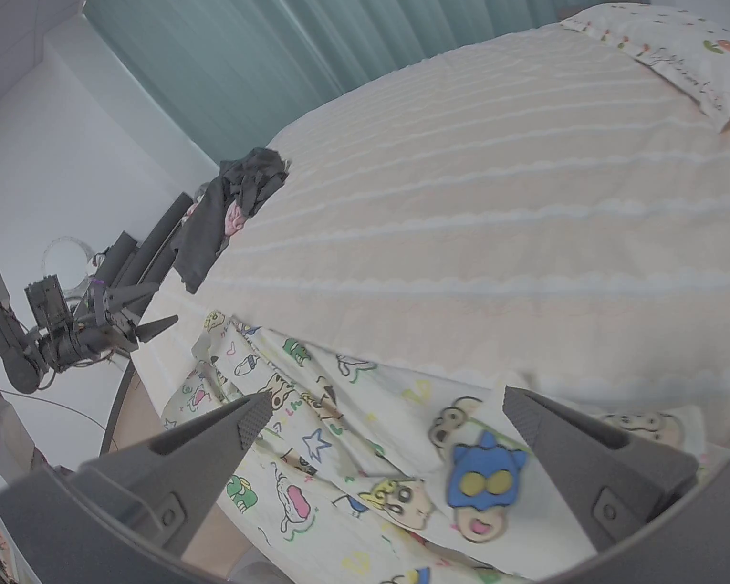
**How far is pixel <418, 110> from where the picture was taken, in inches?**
17.7 in

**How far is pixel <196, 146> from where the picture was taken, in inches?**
76.8 in

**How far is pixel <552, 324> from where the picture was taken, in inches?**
5.8 in

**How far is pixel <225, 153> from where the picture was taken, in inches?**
78.7 in

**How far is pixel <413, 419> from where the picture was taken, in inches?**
6.4 in

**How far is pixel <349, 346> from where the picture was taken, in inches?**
9.2 in

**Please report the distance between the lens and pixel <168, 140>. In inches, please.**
68.3 in

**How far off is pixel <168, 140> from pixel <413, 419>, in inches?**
114.0 in

